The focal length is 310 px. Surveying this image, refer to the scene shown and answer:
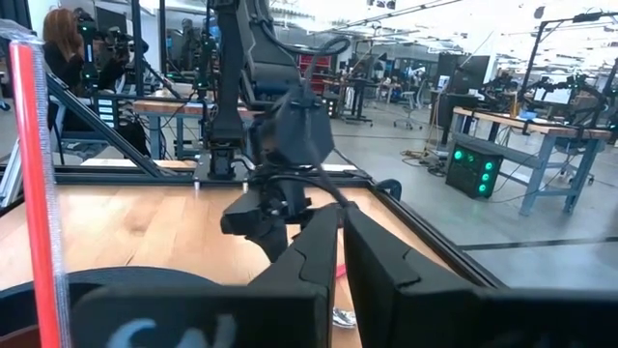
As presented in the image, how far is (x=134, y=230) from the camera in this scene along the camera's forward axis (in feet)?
1.690

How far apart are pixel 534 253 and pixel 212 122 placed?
105.38 inches

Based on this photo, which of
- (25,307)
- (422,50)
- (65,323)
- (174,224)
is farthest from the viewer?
(422,50)

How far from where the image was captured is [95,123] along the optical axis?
0.660 m

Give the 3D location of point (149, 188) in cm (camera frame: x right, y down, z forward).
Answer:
(-34.8, 3.7, 67.6)

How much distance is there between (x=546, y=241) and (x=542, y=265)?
0.478 m

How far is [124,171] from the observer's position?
2.372ft

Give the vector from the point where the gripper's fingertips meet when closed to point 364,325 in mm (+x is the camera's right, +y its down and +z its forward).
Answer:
(4, 21, -29)

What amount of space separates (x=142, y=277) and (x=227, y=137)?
366 millimetres

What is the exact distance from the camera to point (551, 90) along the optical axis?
3.054 m

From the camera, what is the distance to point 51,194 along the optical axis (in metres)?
0.109

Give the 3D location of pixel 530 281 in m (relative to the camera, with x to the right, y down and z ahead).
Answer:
(1.456, 0.719, 2.021)

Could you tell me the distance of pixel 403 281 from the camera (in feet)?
0.194

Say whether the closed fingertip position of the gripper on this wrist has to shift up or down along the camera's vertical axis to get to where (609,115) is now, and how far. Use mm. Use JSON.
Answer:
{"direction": "up", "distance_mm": 581}

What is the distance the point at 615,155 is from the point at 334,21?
4.768m

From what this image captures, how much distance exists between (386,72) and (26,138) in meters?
5.554

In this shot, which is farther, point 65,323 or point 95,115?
point 95,115

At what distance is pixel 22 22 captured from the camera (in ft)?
1.823

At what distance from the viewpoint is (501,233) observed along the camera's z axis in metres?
2.641

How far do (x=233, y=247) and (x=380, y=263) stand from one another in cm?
46.4

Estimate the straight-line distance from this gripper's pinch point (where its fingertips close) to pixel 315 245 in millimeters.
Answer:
36

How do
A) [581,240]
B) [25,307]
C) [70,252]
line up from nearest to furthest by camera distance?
[25,307] < [70,252] < [581,240]

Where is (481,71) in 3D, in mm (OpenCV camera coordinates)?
(2096, -1228, 3752)

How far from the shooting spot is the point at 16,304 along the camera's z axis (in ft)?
1.020

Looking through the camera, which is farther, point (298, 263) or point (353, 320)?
point (353, 320)

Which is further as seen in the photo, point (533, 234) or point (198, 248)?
point (533, 234)

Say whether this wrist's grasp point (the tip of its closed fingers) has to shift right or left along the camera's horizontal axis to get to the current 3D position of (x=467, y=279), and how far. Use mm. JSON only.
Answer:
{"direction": "right", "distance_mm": 237}
